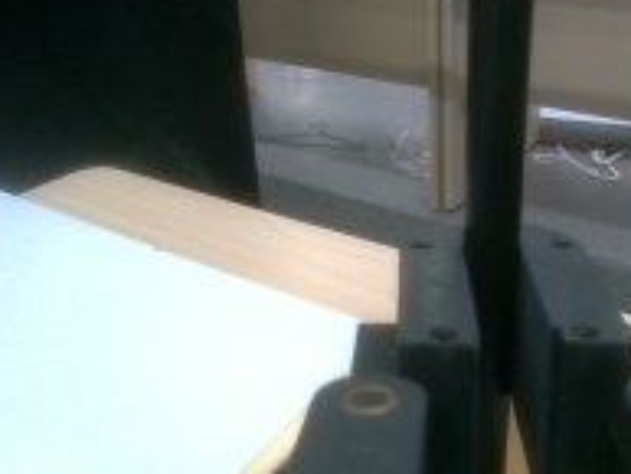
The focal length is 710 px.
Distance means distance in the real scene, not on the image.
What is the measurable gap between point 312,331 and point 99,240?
171mm

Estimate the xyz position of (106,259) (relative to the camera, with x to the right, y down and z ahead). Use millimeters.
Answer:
(-118, 13, 432)

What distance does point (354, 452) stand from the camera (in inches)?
2.43

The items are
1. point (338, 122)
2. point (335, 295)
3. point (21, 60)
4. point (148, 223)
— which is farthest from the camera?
point (338, 122)

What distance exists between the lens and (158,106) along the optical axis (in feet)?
4.493

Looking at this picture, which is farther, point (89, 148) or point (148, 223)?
point (89, 148)

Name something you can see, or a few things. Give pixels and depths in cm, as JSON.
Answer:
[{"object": "thin black pen", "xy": [498, 174], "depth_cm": 8.8}]

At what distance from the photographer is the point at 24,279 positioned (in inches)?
16.59

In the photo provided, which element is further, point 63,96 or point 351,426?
point 63,96

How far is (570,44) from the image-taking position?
53.05 inches

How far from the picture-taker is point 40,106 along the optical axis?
3.946 feet

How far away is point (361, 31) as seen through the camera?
1621 mm

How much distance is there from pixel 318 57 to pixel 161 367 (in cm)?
148.7

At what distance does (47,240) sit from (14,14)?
0.817 metres

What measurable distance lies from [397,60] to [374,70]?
7.2cm

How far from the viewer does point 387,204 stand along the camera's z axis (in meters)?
1.840

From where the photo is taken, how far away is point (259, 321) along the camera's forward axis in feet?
1.187

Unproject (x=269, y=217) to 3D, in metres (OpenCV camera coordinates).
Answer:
(-0.029, -0.013, 0.495)
